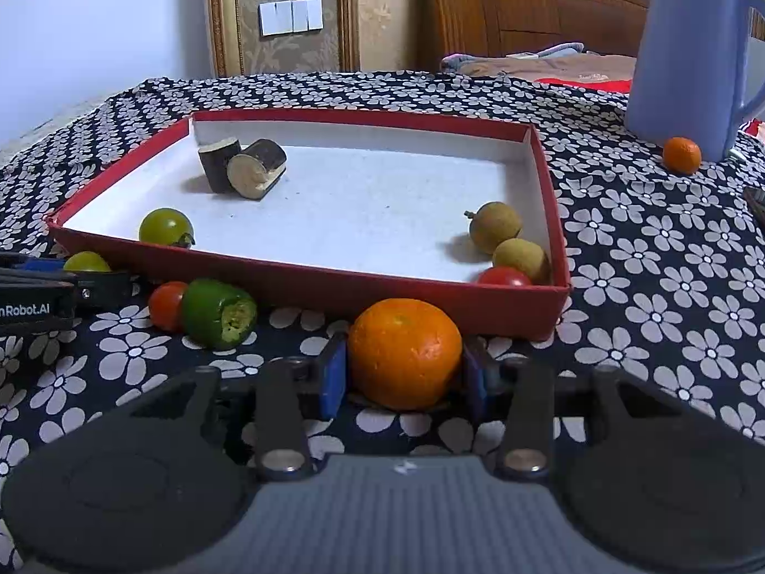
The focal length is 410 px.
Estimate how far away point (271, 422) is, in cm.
6.8
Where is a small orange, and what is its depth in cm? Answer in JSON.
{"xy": [681, 156], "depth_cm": 33.8}
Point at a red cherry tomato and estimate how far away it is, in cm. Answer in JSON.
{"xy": [165, 299], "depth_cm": 17.3}
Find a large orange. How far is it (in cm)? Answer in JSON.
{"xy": [405, 346], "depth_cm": 12.3}
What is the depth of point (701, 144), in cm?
38.2
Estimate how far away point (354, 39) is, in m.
1.090
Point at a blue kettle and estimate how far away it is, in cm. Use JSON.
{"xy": [687, 87], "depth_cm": 36.6}
